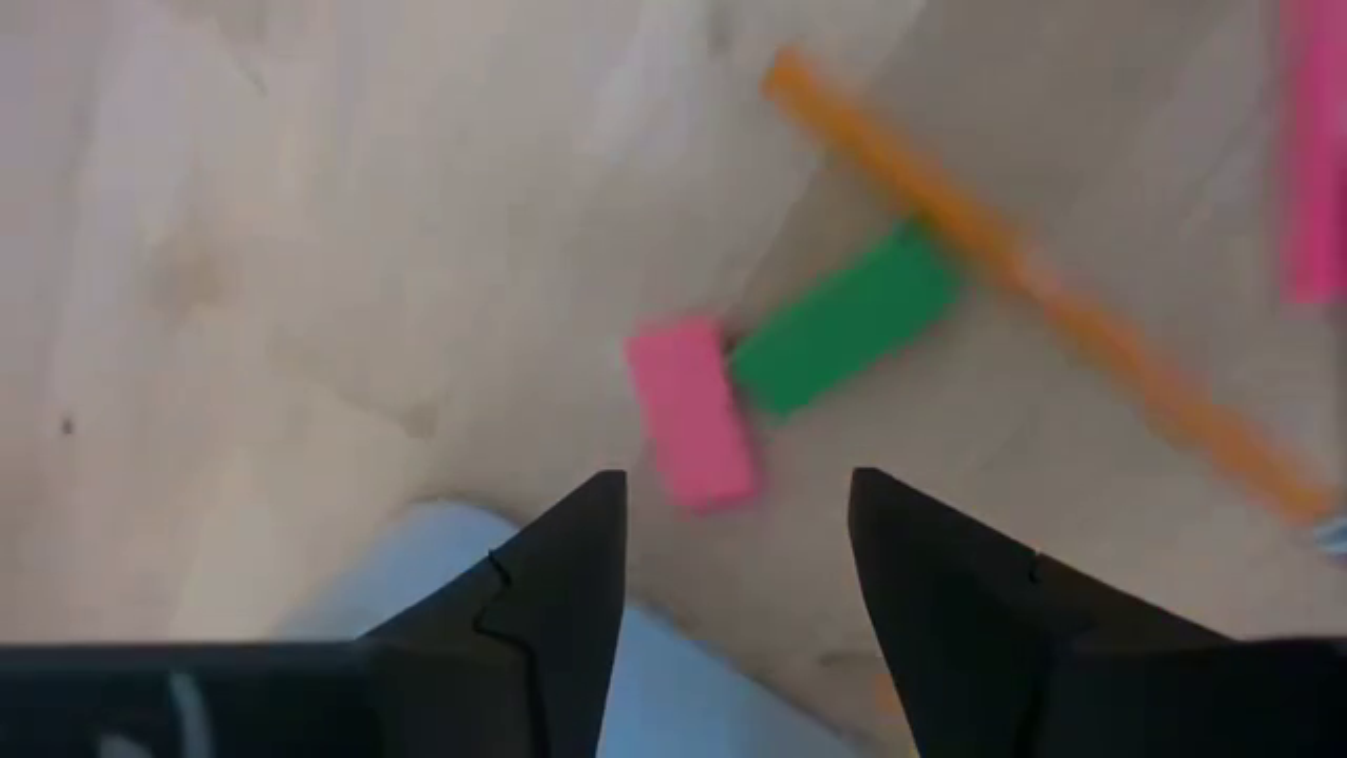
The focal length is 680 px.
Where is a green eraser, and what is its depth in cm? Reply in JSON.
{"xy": [857, 316], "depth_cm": 14.4}
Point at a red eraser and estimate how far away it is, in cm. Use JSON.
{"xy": [676, 354], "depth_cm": 15.3}
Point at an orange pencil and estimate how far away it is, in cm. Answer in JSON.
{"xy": [1204, 424], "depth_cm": 15.1}
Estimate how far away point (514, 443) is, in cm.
16.8
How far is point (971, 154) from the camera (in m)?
0.134
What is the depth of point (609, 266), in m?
0.149
